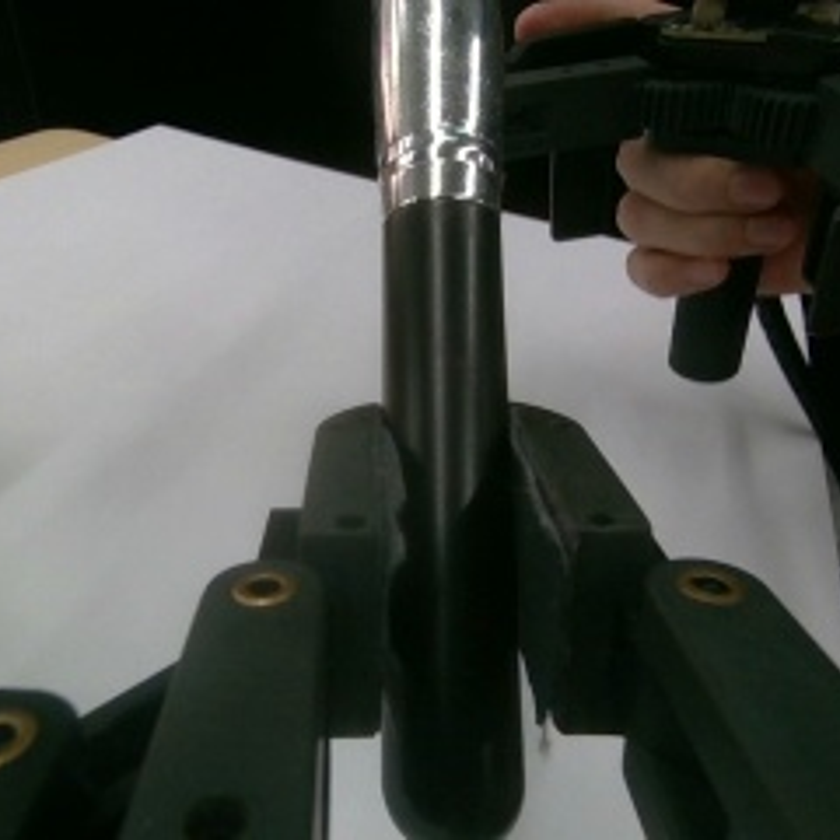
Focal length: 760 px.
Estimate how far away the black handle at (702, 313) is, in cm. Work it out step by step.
Physical span: about 2.4 cm
Edge pixels: (676, 308), (748, 323)
Apparent span = sqrt((748 - 676)^2 + (323 - 308)^2) = 74 px
Depth = focal length * physical span / apparent span = 760 * 2.4 / 74 = 24.6 cm
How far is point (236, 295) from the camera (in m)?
0.395
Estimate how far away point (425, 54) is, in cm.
9.1
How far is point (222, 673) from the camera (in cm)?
5.8
